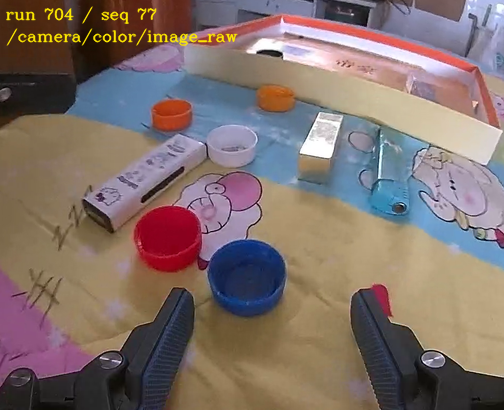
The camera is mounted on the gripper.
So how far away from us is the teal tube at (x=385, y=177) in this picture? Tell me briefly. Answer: 17.7 cm from the camera.
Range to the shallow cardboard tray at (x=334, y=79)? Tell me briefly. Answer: 24.5 cm from the camera.
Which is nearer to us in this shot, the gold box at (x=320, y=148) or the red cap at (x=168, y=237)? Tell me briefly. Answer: The red cap, I think.
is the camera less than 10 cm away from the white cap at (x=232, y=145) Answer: No
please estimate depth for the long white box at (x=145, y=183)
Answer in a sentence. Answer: I'd say 16.6 cm.
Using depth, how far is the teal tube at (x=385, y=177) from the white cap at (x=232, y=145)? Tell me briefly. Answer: Estimated: 9.7 cm.
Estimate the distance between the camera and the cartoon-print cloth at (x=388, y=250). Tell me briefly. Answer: 14.9 cm, roughly.
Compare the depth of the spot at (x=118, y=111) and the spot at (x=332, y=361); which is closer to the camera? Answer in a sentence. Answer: The spot at (x=332, y=361) is nearer the lens.
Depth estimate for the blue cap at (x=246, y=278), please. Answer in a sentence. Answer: It's 13.3 cm away.
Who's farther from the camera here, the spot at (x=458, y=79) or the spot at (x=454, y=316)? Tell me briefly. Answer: The spot at (x=458, y=79), I'd say.
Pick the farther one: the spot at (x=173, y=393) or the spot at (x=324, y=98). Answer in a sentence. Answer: The spot at (x=324, y=98), it's more distant.
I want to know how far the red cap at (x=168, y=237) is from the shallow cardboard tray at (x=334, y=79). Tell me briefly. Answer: Looks like 18.3 cm.
